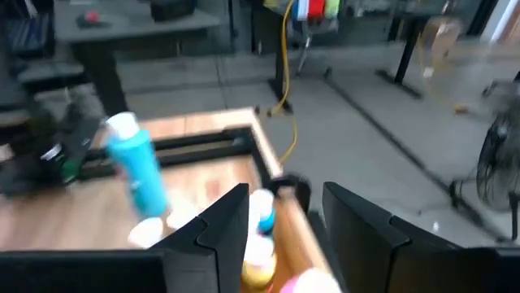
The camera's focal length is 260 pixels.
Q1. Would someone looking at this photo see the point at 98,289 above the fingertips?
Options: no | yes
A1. no

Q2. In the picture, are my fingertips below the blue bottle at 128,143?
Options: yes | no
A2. yes

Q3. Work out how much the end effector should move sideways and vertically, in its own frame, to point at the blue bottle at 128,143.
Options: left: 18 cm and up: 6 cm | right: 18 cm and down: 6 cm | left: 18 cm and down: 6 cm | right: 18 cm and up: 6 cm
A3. left: 18 cm and down: 6 cm

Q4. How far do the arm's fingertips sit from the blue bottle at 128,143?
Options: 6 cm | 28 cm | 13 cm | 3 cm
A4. 28 cm

